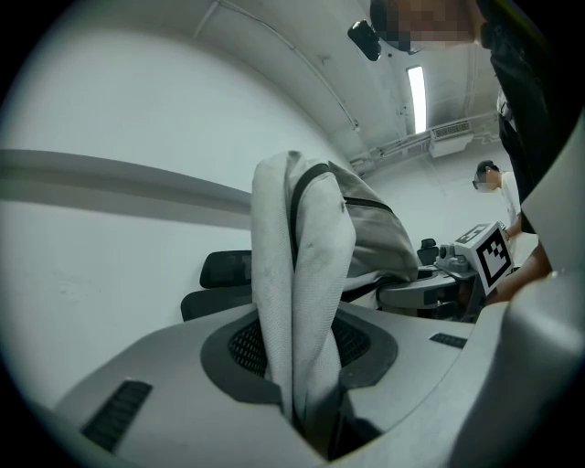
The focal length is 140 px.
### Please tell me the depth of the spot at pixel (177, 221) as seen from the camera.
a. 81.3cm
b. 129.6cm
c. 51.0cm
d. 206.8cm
c

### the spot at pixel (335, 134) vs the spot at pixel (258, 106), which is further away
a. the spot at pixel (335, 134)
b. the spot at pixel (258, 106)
a

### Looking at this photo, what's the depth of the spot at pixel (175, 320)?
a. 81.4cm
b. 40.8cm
b

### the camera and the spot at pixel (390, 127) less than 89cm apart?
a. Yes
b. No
b

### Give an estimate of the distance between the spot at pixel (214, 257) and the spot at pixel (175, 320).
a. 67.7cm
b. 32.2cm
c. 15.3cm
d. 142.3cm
b

